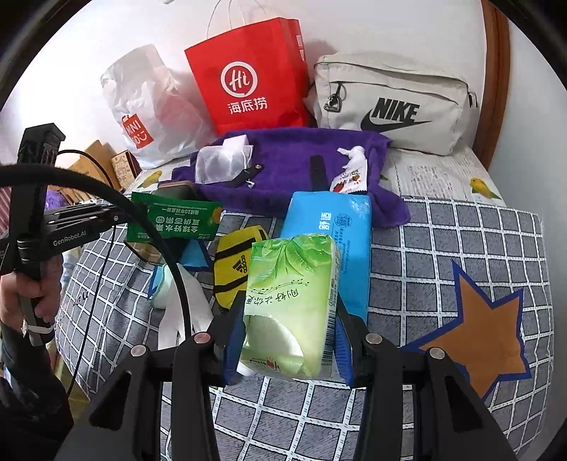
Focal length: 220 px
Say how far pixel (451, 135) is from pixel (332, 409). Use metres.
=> 0.488 metres or so.
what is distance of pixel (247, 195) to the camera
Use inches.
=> 11.4 inches.
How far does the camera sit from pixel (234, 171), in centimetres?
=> I'd estimate 37.0 centimetres.
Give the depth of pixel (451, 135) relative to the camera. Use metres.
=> 0.307 metres from the camera.
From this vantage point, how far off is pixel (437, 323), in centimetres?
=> Maybe 17.3 centimetres.
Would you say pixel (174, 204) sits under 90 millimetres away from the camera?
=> no
